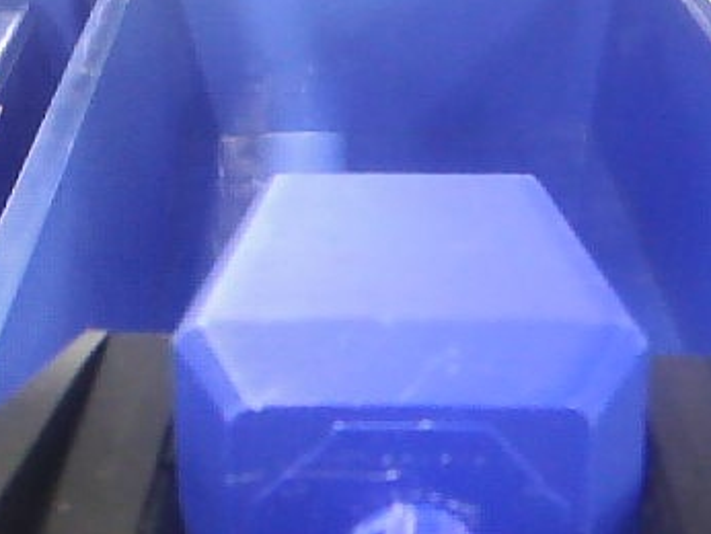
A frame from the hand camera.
What is the distance between the camera and the point at (58, 498) (inches)? Round it.
=> 3
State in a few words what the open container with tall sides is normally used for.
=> Holding or storing items
Estimate how far from the lens the spot @ (403, 344) is. [inches] Round it.
=> 3
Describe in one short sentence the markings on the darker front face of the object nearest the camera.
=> It has thin, pale angled lines on it.
depth from camera for the point at (151, 516)
[inches] Round it.
=> 3
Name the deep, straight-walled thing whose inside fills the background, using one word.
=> Bin
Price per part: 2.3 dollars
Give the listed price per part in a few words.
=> 2.3 dollars
